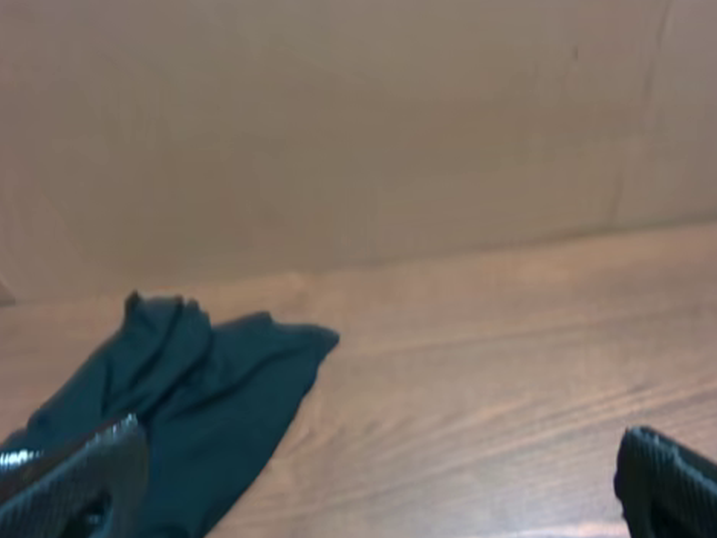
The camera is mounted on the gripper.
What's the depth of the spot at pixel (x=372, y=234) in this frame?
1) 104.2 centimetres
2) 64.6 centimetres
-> 2)
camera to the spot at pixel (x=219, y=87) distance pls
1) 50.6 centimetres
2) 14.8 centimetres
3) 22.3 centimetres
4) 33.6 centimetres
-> 1)
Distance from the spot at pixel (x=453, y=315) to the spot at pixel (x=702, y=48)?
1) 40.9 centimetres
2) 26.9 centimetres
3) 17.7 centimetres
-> 1)
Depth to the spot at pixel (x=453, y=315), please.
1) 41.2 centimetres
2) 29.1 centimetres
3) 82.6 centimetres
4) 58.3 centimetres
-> 4)
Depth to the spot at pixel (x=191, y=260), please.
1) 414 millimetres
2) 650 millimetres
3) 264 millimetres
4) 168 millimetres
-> 2)
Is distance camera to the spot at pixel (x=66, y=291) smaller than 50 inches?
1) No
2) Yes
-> 2)
